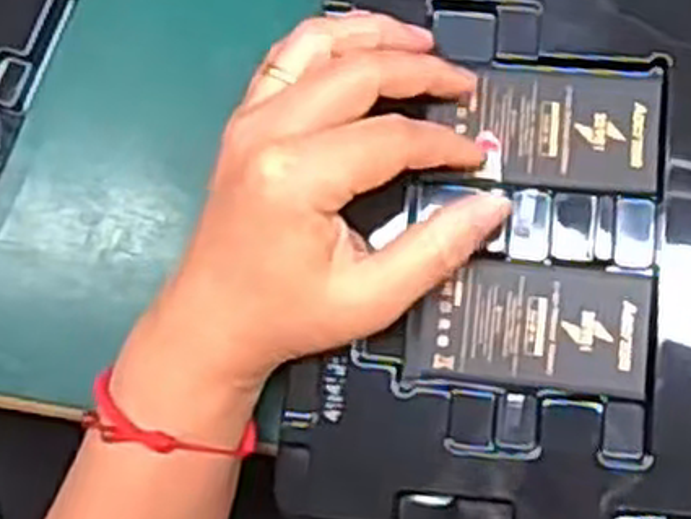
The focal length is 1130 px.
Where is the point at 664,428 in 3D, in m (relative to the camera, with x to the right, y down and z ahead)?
(0.111, 0.058, 0.388)

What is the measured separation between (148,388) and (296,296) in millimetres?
64

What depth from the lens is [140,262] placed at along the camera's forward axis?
457 mm

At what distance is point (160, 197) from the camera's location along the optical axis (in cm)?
46.0

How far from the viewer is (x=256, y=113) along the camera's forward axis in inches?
14.79

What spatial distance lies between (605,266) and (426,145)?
80mm

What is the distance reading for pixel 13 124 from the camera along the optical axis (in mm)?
469

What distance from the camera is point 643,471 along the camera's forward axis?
38.9 cm

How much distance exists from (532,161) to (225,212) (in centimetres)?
11.3

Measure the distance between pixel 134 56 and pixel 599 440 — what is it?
23.9 cm

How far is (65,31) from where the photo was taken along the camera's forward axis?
18.47 inches

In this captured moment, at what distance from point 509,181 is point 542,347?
6.1 centimetres

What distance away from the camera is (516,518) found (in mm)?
394

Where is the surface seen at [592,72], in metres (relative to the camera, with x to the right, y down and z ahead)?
(0.092, -0.069, 0.406)

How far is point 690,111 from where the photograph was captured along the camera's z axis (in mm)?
395

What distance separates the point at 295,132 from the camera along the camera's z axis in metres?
0.371

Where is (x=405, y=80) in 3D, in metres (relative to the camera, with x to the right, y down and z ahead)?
(0.021, -0.062, 0.386)

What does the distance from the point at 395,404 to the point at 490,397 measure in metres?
0.033
